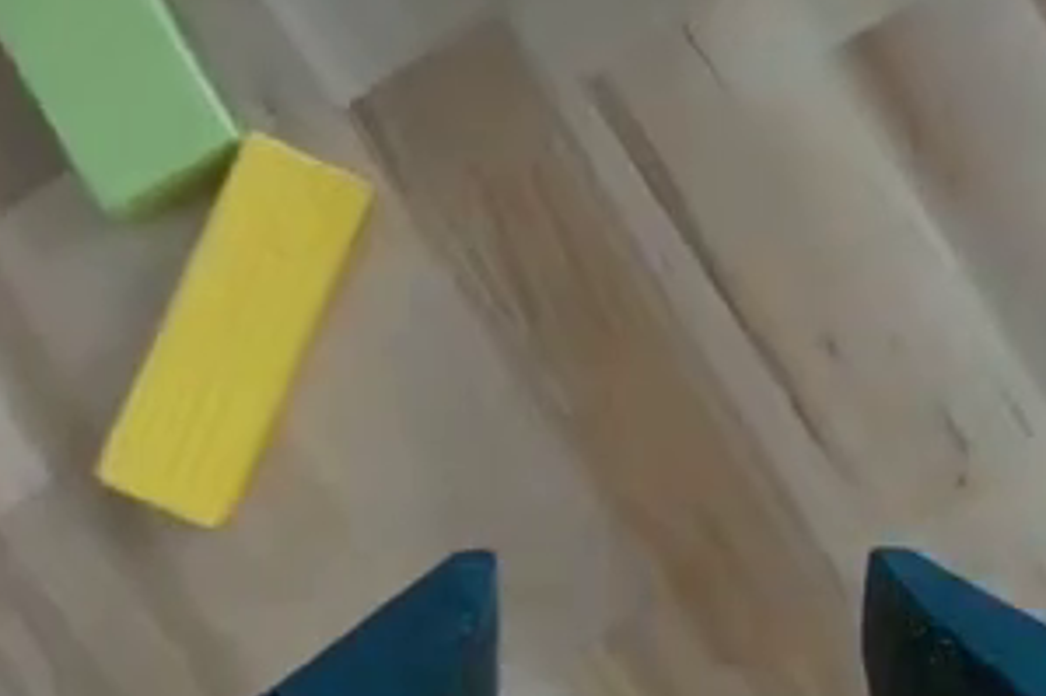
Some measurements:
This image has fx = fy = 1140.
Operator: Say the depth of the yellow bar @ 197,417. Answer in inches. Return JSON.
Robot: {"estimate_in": 8.5}
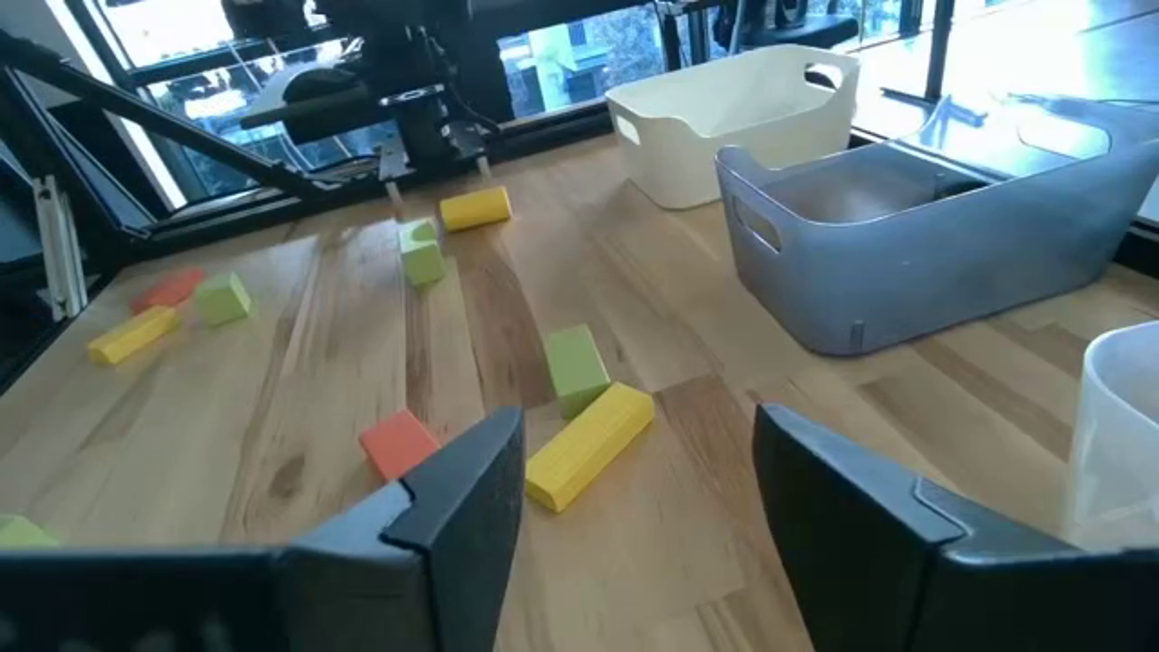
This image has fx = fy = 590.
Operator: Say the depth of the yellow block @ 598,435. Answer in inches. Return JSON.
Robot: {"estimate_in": 11.0}
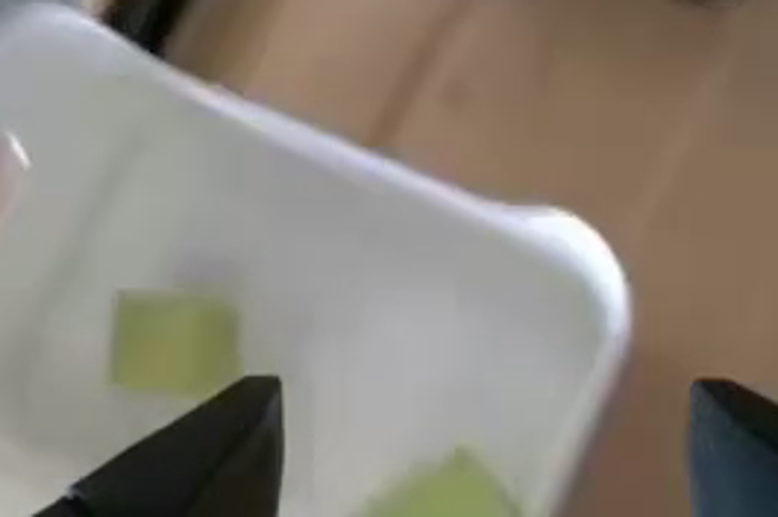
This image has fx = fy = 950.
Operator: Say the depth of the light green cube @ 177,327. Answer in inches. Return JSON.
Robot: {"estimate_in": 11.5}
